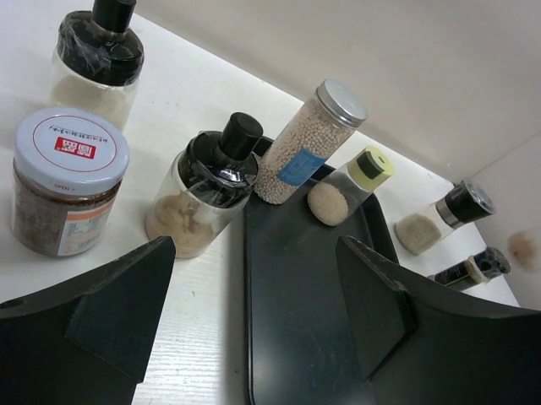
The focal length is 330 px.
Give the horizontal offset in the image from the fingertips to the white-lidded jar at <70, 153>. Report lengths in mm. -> 108 mm left
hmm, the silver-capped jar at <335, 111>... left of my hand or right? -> right
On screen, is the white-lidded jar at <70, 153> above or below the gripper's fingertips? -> above
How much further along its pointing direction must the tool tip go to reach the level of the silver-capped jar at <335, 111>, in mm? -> around 188 mm
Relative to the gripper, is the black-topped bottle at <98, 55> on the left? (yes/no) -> yes
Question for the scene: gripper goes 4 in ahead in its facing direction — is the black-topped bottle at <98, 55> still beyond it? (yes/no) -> yes
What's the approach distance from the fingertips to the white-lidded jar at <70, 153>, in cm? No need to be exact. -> around 6 cm
